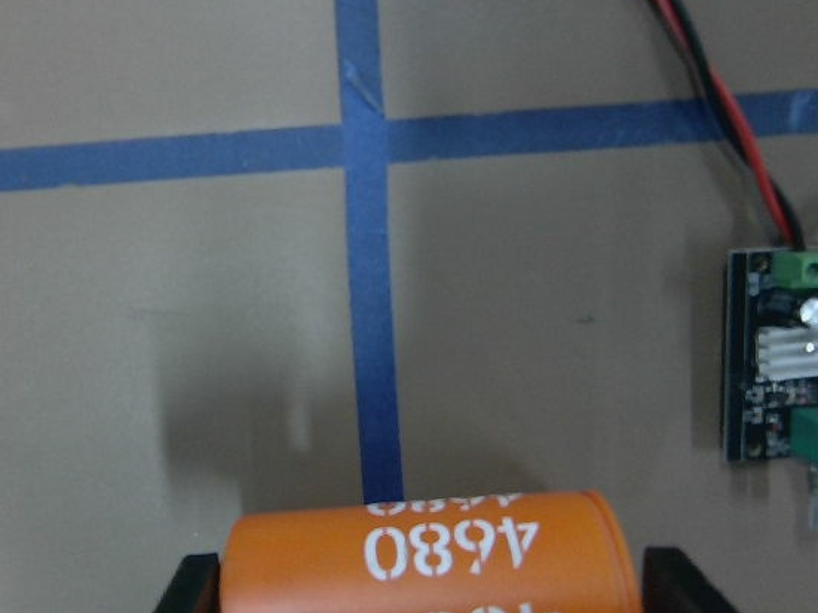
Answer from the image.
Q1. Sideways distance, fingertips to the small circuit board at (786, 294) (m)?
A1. Right 0.080 m.

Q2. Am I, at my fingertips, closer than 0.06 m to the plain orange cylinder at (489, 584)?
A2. Yes.

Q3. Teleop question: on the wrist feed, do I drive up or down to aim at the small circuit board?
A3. Up.

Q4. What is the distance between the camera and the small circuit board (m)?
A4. 0.154 m.

